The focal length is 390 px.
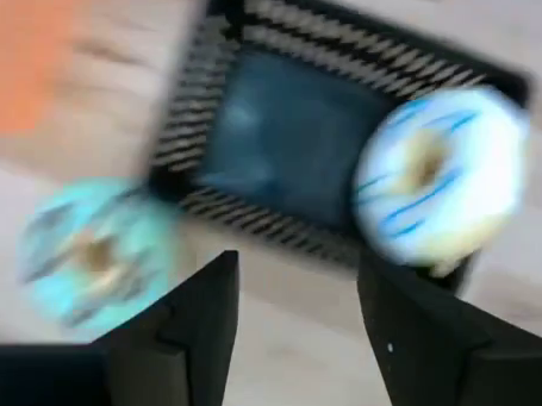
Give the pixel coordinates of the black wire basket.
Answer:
(287, 136)

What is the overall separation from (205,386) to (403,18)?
9.24 inches

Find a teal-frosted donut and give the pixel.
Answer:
(97, 250)

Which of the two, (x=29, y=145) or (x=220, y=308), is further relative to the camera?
(x=29, y=145)

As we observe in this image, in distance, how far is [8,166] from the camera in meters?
0.229

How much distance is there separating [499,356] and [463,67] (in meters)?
0.175

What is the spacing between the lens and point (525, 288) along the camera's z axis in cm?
23.7

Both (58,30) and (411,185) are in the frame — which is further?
(58,30)

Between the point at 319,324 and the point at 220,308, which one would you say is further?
the point at 319,324

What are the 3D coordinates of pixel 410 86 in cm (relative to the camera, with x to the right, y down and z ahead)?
(7.8, -6.5, 21.8)

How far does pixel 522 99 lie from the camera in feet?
0.615

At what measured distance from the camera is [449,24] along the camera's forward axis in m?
0.233

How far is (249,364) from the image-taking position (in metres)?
0.234

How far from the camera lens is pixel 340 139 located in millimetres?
231

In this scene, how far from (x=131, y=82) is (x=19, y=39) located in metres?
0.072

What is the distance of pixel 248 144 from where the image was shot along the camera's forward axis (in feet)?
0.753

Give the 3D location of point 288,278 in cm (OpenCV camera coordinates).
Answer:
(1.1, 4.5, 23.4)

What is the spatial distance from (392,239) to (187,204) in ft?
0.336

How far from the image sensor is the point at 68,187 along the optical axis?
0.755ft
